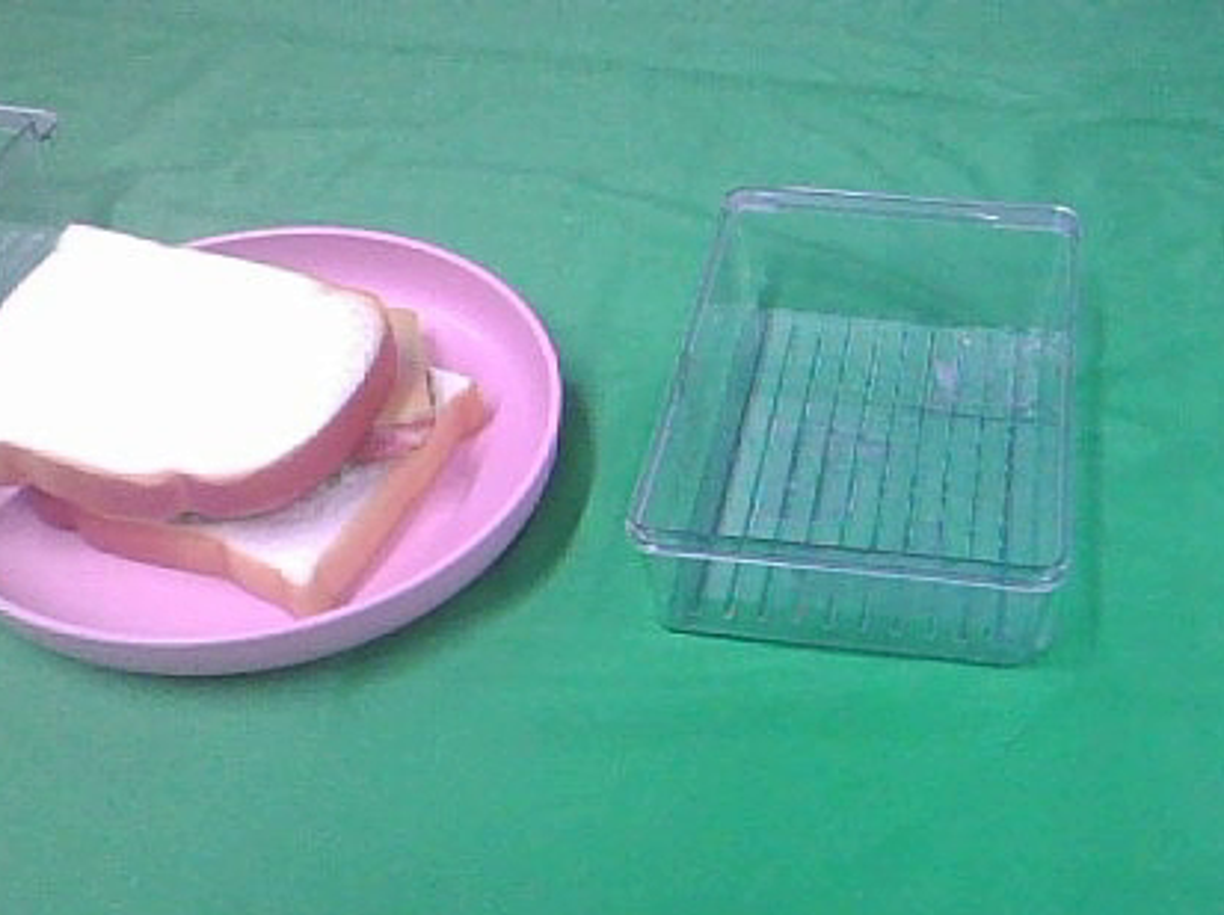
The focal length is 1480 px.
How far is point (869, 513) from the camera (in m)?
0.506
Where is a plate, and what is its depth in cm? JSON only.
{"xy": [108, 608], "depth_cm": 46.8}
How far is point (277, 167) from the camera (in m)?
0.649
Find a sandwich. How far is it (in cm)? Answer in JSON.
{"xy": [226, 416], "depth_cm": 46.7}
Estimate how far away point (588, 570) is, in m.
0.489
